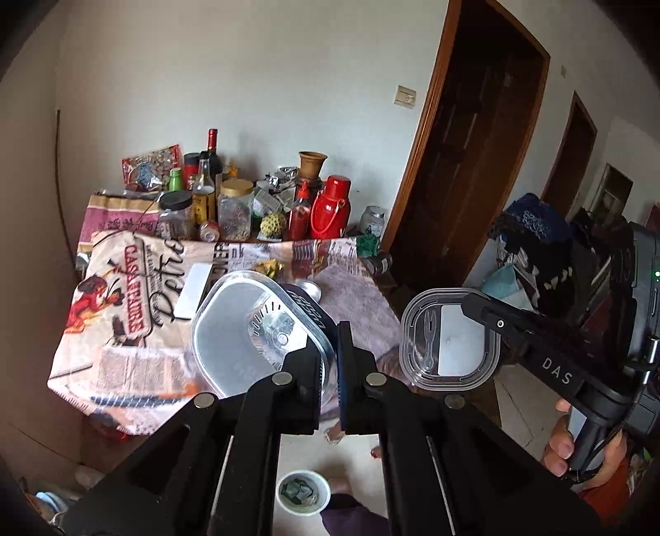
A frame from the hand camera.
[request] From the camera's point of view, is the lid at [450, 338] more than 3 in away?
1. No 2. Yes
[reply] 2.
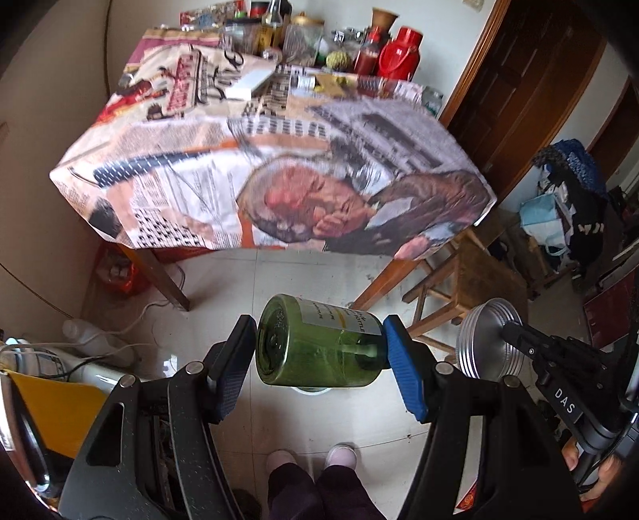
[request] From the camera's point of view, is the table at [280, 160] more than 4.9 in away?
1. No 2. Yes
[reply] 2.
